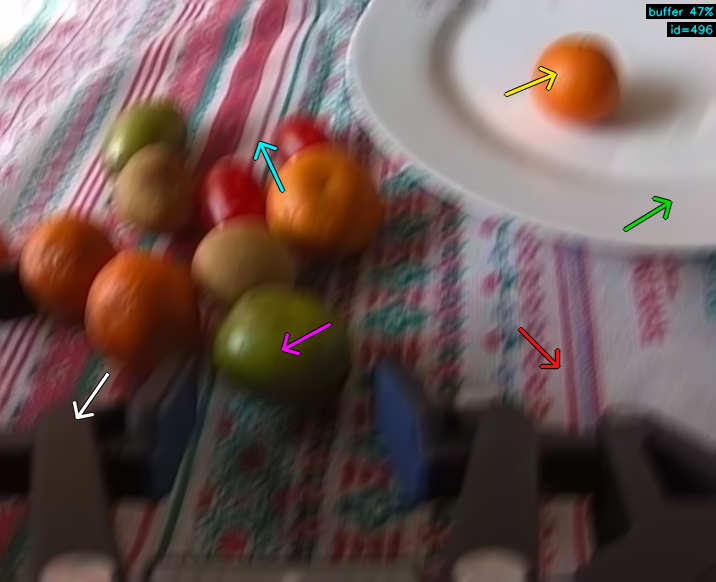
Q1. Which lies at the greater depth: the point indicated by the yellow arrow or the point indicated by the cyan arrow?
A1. point indicated by the cyan arrow

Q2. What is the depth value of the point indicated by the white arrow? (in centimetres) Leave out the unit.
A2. 8.7

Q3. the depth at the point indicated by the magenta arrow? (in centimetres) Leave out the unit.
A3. 15.9

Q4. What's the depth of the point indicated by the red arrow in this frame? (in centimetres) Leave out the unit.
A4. 17.0

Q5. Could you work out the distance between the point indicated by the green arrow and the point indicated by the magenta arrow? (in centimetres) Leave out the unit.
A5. 11.5

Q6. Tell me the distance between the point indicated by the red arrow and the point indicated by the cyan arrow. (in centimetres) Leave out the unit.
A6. 13.3

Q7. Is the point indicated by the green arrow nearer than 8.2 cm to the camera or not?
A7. No

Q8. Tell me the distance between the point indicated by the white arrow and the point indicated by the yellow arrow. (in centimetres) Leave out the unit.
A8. 17.5

